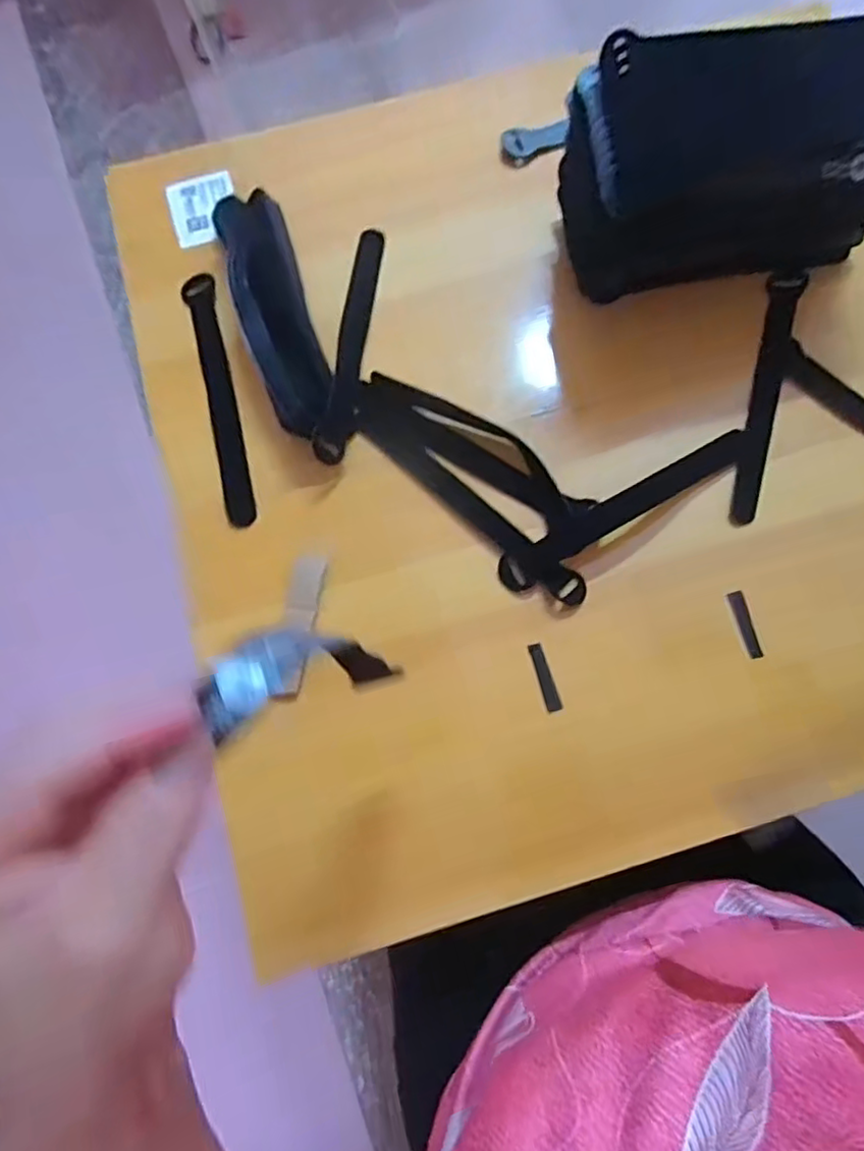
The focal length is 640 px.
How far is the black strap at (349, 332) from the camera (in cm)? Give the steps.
Edge pixels: (380, 231), (328, 464)
True size ≈ 16.7 cm
Size in the image = √((380 − 328)² + (464 − 231)²) = 239 px
Distance from the camera = focal length × true size / size in the image = 640 × 16.7 / 239 = 44.7 cm
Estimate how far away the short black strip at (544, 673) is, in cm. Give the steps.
Edge pixels: (534, 643), (556, 713)
True size ≈ 4.7 cm
Size in the image = √((556 − 534)² + (713 − 643)²) = 73 px
Distance from the camera = focal length × true size / size in the image = 640 × 4.7 / 73 = 41.2 cm
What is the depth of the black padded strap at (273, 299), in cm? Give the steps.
Edge pixels: (235, 194), (312, 440)
True size ≈ 17.7 cm
Size in the image = √((312 − 235)² + (440 − 194)²) = 258 px
Distance from the camera = focal length × true size / size in the image = 640 × 17.7 / 258 = 43.9 cm
